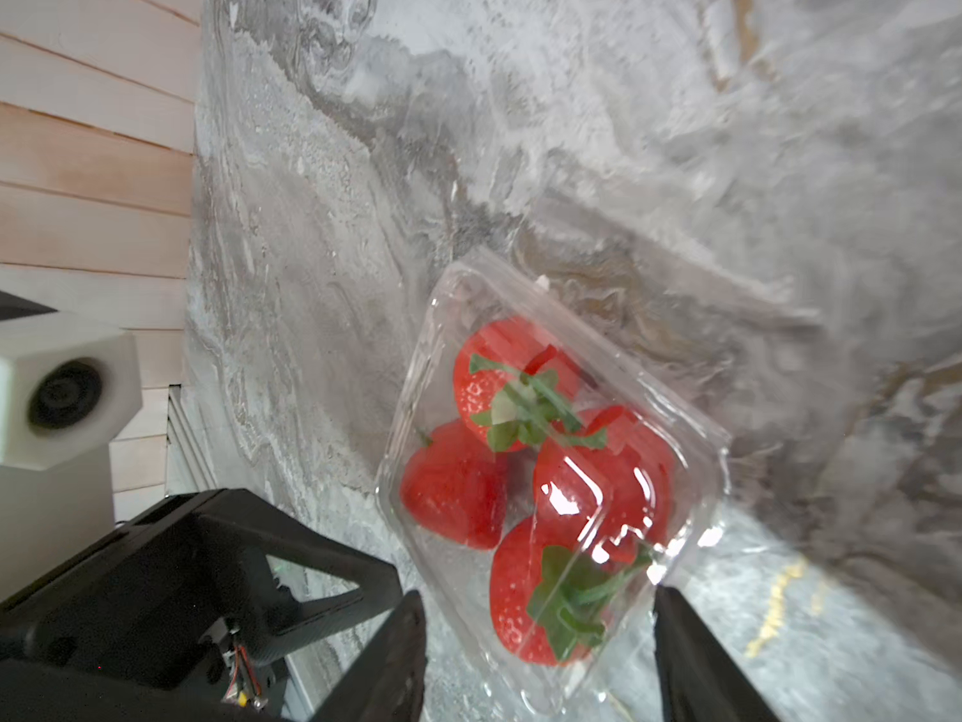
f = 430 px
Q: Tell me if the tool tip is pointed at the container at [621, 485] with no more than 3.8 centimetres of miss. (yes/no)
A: yes
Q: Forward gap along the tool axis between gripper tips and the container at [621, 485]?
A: 2.1 centimetres
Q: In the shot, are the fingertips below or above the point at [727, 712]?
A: above
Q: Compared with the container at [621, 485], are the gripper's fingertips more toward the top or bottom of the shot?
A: bottom
